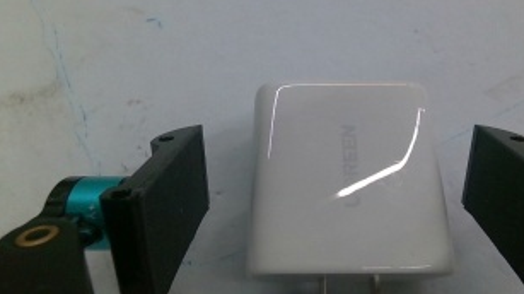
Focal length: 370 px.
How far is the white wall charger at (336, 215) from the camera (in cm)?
8.4
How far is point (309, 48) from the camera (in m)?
0.137
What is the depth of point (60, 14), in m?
0.141
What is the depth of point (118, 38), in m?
0.137
